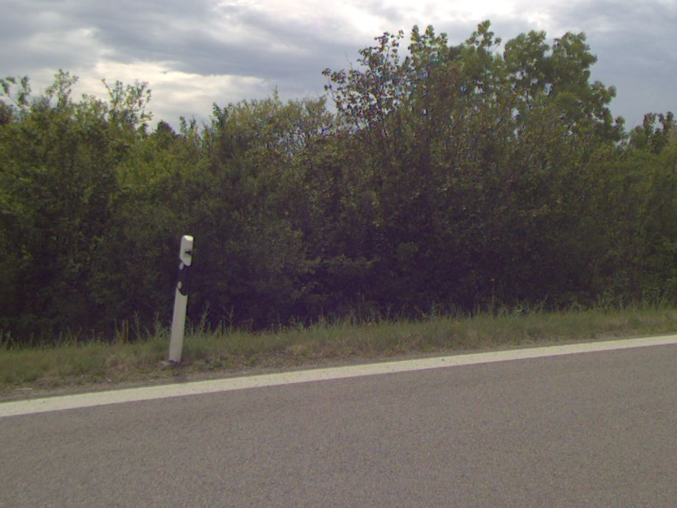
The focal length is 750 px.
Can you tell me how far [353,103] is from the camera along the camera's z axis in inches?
530

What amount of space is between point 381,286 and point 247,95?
287 inches

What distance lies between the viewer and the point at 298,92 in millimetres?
18088

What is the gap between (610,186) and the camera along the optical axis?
17.5 m

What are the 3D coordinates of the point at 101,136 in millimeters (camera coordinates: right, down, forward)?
(-3983, -1891, 12422)

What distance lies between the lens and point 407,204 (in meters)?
13.2

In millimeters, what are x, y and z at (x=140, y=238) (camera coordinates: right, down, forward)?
(-3050, -238, 11537)

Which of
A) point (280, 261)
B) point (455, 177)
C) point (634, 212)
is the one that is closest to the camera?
point (280, 261)

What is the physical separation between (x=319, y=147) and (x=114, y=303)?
4560 mm

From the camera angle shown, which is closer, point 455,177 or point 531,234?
point 455,177

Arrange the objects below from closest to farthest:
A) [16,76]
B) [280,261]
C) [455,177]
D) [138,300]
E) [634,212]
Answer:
[280,261] → [138,300] → [455,177] → [16,76] → [634,212]

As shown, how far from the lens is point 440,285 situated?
45.2ft

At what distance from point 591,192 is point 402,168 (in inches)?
195

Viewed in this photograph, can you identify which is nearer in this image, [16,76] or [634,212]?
[16,76]

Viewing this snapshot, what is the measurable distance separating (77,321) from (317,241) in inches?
162

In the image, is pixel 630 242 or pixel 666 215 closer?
pixel 630 242

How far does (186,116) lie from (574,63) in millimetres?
12331

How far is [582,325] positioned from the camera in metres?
8.27

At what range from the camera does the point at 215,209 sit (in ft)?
36.1

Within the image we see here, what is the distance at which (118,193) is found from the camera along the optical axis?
13836 mm

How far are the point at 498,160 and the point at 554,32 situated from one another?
27.8 ft

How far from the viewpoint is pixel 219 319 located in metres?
12.3

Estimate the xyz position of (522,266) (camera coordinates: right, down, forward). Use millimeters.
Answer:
(3413, 201, 14077)
